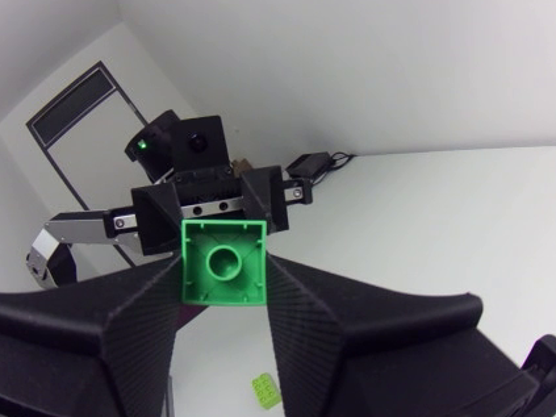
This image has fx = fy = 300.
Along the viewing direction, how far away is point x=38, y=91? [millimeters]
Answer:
approximately 2197 mm
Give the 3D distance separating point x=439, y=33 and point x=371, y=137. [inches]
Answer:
approximately 19.2 in
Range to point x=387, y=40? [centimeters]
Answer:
approximately 60.3 cm
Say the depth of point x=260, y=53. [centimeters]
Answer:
approximately 108.8 cm
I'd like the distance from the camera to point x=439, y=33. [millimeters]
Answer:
approximately 480 mm
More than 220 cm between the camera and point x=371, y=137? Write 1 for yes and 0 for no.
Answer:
0
